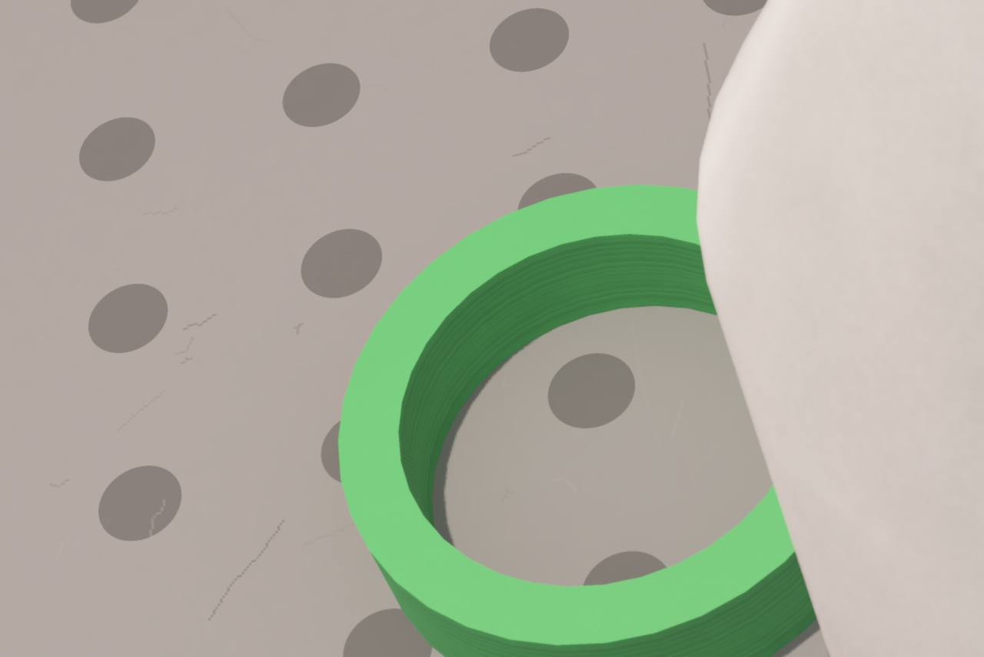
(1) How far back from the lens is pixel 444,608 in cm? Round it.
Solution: About 53 centimetres
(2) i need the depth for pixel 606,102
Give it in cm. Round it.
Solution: About 62 centimetres
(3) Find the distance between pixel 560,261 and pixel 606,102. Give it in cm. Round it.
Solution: About 6 centimetres
